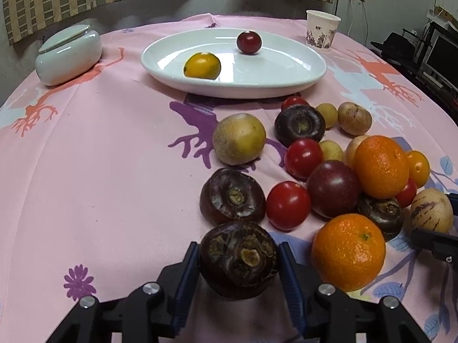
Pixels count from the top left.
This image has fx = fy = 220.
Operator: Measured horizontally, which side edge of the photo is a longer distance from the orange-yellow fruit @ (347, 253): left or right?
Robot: left
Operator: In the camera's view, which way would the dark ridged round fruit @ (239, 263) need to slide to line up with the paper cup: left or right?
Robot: right
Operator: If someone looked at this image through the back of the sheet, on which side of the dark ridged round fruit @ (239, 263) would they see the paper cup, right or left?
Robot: left
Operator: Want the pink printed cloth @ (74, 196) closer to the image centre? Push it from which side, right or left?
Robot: left
